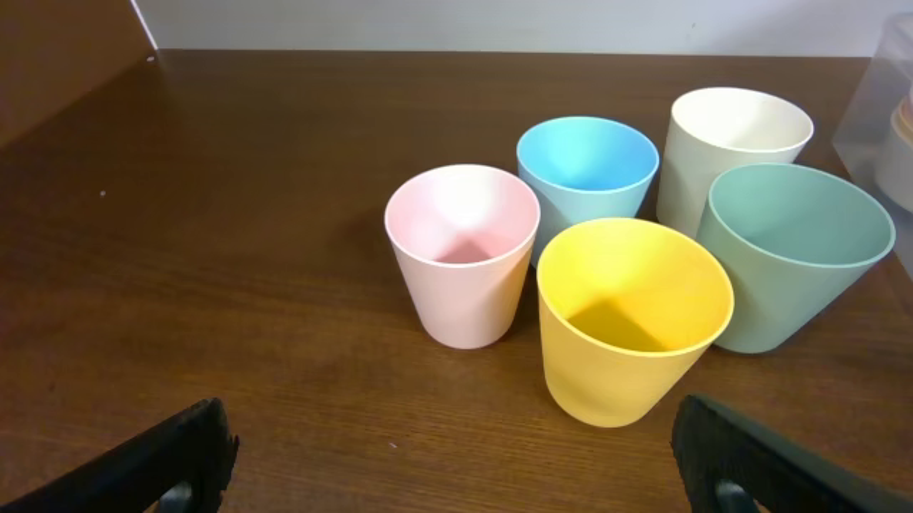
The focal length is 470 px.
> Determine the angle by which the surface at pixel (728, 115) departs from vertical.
15 degrees
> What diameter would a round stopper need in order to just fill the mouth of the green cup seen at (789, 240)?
7.1 centimeters
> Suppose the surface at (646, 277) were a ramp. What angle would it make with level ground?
84 degrees
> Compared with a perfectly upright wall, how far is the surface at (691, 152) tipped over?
5 degrees
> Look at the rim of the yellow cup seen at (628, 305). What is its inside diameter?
7.1 centimeters
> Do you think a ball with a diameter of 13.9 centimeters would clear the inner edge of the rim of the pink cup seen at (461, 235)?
no
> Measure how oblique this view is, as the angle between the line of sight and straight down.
45 degrees
